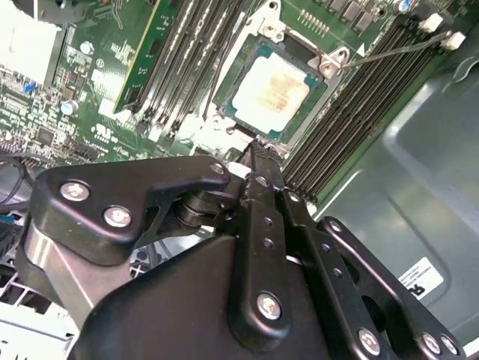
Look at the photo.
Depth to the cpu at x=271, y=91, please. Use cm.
20.2
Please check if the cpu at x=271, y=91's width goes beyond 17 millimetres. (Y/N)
Y
